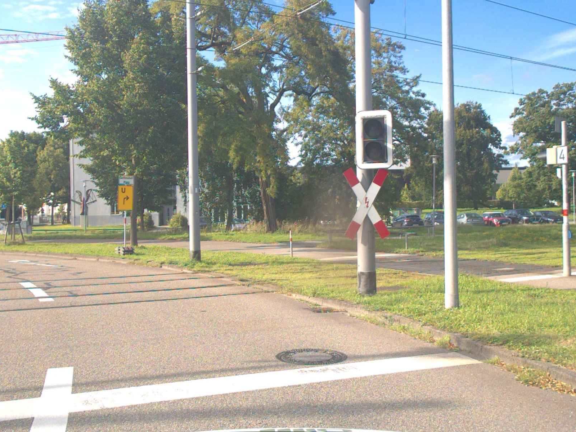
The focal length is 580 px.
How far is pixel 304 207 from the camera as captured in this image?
41799mm

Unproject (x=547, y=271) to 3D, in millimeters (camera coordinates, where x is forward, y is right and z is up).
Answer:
(14896, 6565, -1336)

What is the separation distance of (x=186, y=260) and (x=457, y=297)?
10931 mm

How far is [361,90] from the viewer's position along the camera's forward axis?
38.3m

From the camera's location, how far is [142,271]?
53.7 feet

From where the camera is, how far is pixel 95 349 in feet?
22.3

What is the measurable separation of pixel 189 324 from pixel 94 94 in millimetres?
15493

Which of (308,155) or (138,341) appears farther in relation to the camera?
(308,155)

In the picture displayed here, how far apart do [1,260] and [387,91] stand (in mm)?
26545

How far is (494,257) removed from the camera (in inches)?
740

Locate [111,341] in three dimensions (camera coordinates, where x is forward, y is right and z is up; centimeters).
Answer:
(713, -218, -148)

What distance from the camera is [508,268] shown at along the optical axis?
53.1 feet

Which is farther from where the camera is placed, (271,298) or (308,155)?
(308,155)

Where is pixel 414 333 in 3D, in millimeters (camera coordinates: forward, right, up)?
(7531, 1633, -1441)

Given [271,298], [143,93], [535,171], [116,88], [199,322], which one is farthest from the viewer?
[535,171]

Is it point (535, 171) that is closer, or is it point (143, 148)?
point (143, 148)

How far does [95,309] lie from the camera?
31.7 feet

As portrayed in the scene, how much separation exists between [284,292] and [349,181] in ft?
8.38

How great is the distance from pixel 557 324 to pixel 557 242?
2172 cm

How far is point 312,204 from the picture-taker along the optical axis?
41.9 meters

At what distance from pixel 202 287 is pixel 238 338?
5.59m

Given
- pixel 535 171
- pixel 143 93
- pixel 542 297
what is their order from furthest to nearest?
pixel 535 171 → pixel 143 93 → pixel 542 297

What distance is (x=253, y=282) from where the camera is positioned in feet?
44.4
